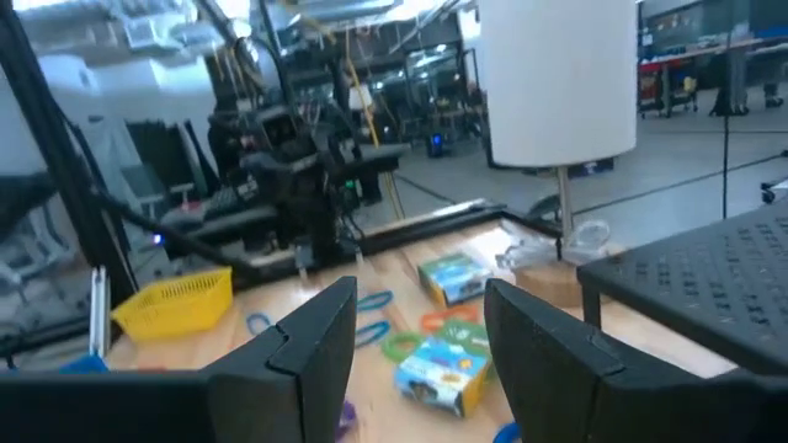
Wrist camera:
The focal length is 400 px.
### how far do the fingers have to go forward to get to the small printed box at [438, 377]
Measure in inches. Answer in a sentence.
Along the gripper's pointing direction, the small printed box at [438, 377] lies ahead of the fingertips by 7.4 inches.

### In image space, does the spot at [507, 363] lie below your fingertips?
Yes.

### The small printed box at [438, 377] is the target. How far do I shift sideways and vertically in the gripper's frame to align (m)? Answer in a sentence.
To line the gripper up with the small printed box at [438, 377] in its own frame, it should move 0.031 meters right and 0.197 meters down.

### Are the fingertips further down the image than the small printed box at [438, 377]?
No.

